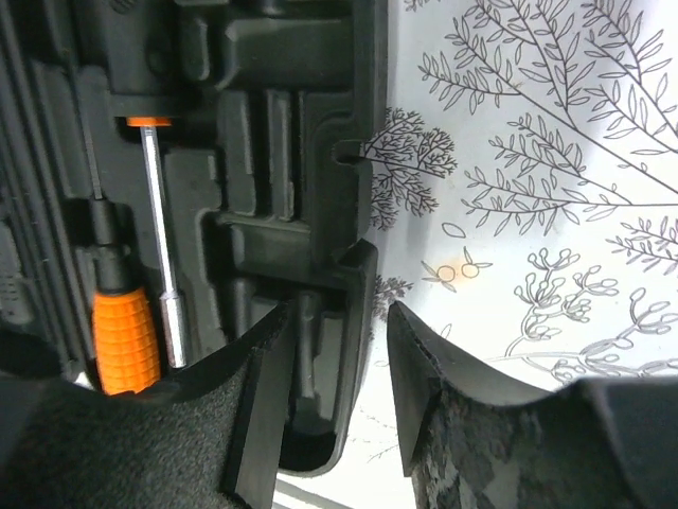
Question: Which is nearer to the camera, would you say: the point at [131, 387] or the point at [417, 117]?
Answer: The point at [417, 117].

